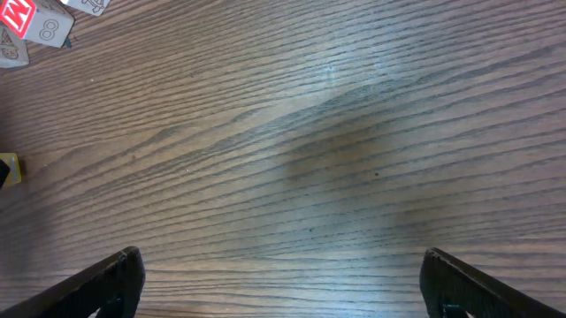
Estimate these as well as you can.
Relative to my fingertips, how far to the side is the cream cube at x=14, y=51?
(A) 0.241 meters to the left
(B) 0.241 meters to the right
(A) 0.241 meters to the left
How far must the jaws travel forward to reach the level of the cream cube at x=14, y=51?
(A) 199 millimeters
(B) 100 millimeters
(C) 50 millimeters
(A) 199 millimeters
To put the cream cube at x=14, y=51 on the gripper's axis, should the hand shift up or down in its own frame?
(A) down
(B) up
(B) up
